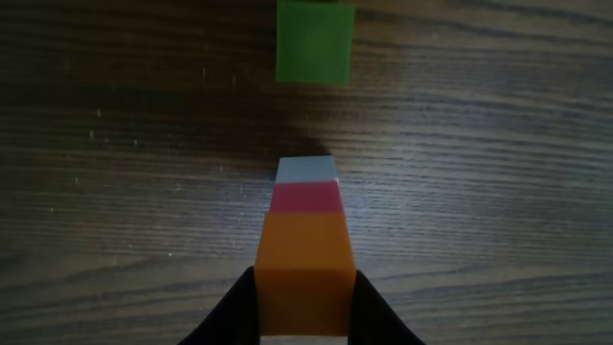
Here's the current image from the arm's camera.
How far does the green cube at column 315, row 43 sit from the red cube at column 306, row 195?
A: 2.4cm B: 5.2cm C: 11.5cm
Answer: B
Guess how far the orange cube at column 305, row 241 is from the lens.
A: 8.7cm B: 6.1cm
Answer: A
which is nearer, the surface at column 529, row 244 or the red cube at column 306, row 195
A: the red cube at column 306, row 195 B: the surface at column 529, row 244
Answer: A
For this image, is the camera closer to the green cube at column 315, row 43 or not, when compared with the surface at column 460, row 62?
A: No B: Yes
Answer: B
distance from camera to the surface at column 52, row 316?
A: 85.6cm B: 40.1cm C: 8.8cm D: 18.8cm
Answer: D
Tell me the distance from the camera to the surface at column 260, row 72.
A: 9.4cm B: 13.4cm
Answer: B
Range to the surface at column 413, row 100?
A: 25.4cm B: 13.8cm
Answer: B
